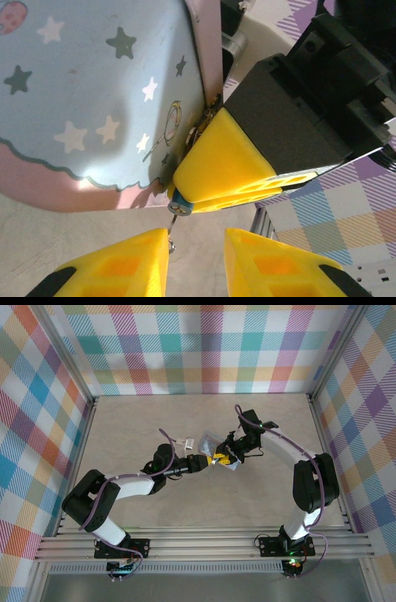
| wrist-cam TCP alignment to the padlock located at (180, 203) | Left 7 millimeters, up 5 millimeters. |
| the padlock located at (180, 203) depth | 106 millimeters. |
